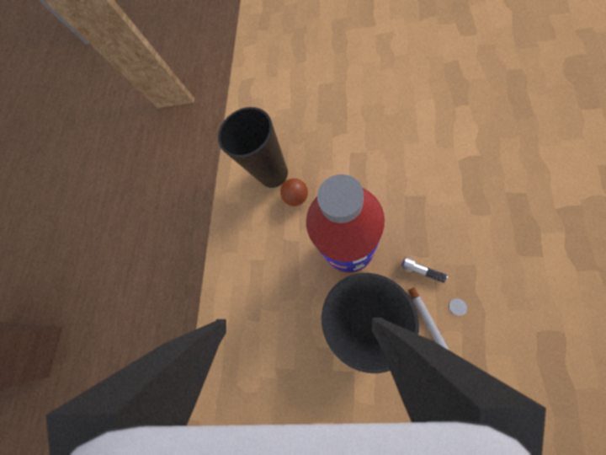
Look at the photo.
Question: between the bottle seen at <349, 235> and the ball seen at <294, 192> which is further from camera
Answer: The ball

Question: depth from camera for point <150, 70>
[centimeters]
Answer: 139.9 centimeters

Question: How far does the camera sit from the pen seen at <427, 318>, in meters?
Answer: 0.285 meters

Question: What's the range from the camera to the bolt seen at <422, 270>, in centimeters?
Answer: 29.4 centimeters

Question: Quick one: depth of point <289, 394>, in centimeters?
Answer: 30.2 centimeters

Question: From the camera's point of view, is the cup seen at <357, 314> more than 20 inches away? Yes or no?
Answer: No

